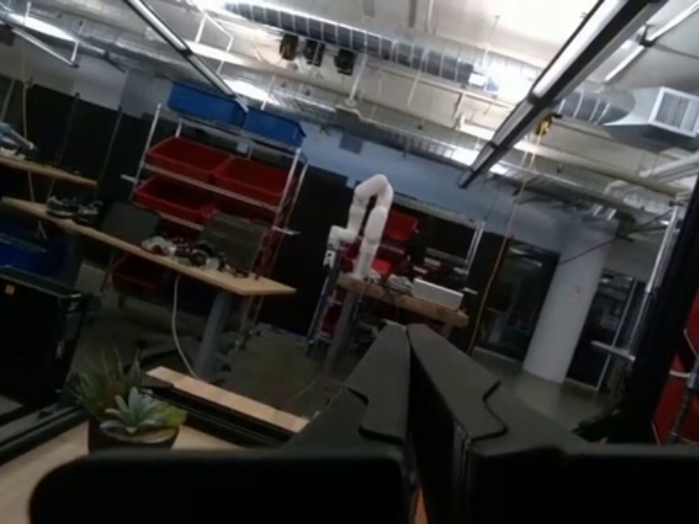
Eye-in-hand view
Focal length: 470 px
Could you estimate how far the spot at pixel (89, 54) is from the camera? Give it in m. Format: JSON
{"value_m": 4.45}
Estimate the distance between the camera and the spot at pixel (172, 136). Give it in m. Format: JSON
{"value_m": 3.72}
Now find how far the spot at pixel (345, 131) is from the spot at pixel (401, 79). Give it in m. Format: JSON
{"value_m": 0.82}
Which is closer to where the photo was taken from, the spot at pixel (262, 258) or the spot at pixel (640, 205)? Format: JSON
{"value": "spot at pixel (262, 258)"}
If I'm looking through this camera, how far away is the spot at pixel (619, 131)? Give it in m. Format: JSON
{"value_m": 3.41}
